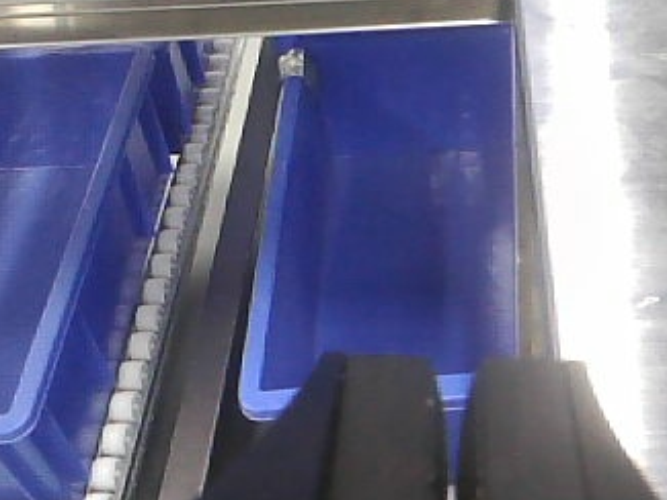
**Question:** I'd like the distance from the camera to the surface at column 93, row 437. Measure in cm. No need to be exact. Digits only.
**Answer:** 93

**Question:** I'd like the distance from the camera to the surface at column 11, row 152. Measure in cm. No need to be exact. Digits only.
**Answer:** 117

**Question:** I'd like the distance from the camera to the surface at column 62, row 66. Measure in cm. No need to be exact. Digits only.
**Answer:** 111

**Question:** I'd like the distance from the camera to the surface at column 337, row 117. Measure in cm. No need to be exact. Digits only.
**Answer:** 112

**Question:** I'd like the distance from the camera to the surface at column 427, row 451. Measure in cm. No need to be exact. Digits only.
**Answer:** 10

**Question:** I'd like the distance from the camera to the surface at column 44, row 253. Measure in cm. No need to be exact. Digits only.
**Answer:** 109

